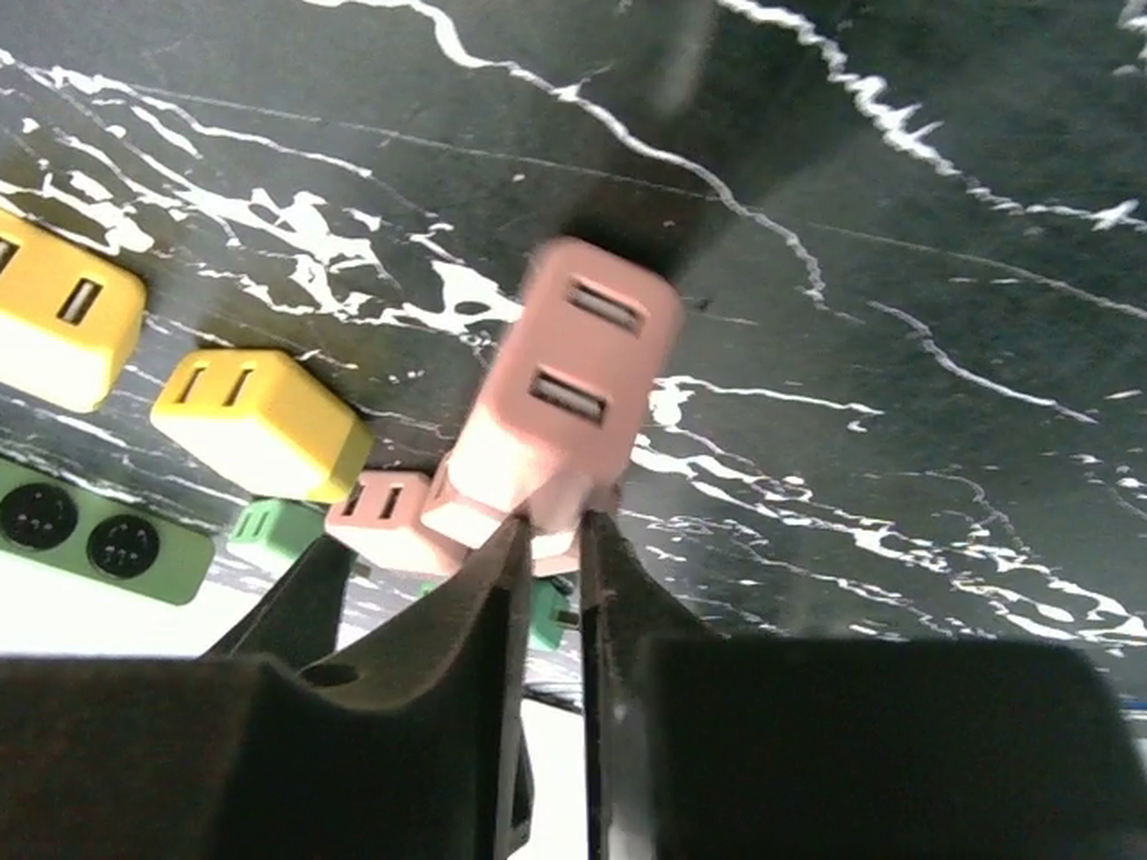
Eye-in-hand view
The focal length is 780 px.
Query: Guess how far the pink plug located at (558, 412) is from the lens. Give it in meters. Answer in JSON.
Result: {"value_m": 0.127}
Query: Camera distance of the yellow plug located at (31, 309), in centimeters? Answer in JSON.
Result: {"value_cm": 17.3}
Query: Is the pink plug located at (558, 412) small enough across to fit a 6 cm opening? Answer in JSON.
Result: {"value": true}
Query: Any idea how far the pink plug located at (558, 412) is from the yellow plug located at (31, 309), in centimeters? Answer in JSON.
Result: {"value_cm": 13.2}
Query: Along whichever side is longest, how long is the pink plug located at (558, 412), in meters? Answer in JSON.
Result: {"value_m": 0.048}
